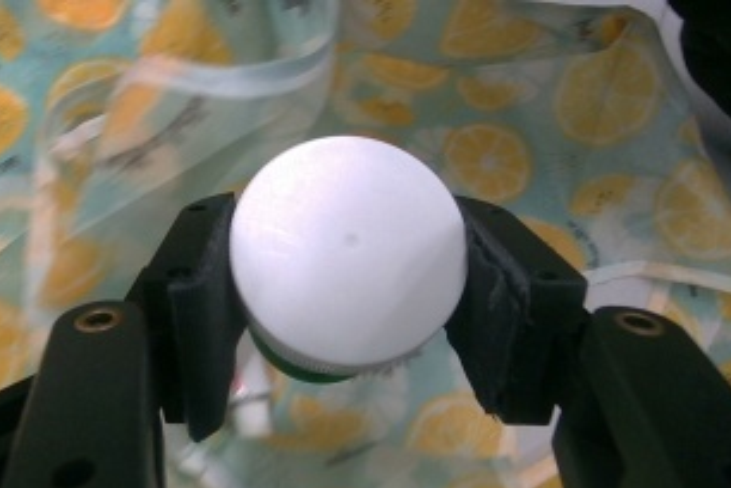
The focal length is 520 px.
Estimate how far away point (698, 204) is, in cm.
24.6
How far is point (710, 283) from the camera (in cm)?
24.9
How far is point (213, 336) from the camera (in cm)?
7.2
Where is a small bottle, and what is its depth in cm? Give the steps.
Location: (347, 252)
Edge pixels: (240, 292), (460, 209)
Span in the image = sqrt((460 - 240)**2 + (292 - 209)**2) = 235 px
Physical span ~ 3.8 cm
Distance = focal length * physical span / span in the image = 520 * 3.8 / 235 = 8.4 cm
